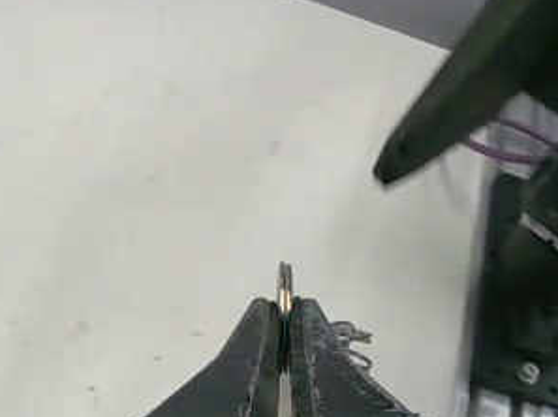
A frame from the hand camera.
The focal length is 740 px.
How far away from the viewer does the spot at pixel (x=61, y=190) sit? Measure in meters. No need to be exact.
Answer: 0.51 meters
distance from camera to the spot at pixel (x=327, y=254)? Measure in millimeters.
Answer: 520 millimeters
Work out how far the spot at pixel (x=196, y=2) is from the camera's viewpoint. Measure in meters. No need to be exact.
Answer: 0.66 meters
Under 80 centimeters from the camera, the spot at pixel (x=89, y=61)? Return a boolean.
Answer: true
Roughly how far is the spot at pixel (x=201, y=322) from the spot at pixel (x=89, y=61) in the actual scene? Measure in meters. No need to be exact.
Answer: 0.25 meters
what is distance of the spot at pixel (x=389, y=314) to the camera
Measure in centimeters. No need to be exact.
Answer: 50 centimeters
